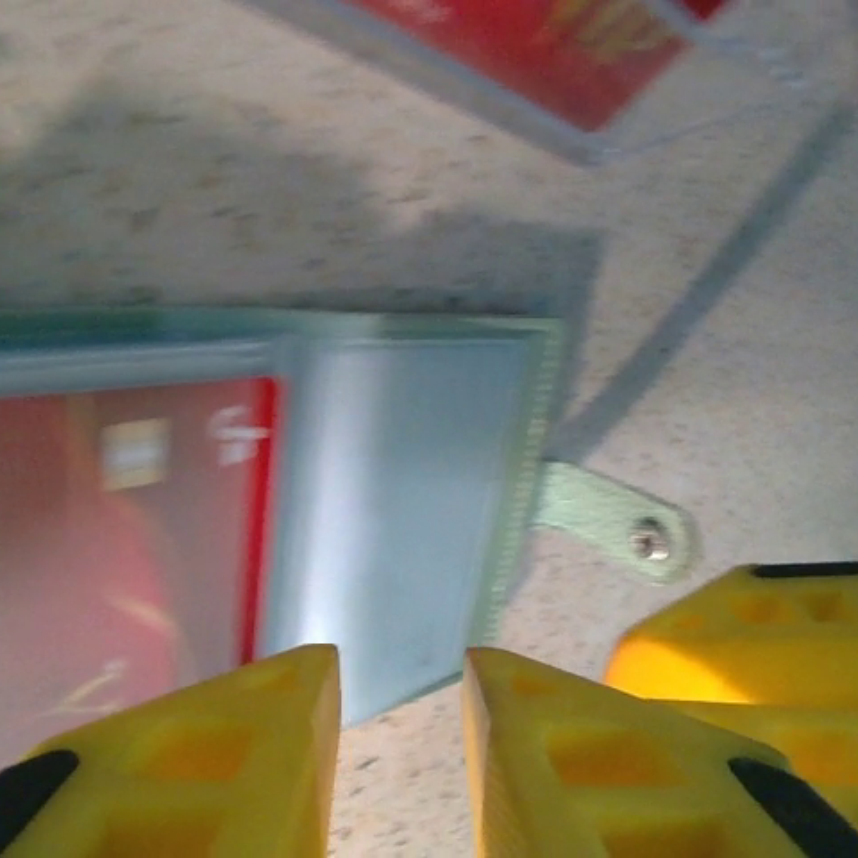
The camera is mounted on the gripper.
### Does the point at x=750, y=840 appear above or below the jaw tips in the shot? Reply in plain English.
The point at x=750, y=840 appears below the jaw tips in the shot.

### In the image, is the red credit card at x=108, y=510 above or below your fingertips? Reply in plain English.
The red credit card at x=108, y=510 appears above the fingertips in the image.

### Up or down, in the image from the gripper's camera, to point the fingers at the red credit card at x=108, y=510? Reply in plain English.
The answer is up.

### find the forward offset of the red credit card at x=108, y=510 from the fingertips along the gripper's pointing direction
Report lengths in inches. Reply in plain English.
0.9in forward.

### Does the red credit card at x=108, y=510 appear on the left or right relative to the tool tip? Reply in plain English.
That's left.

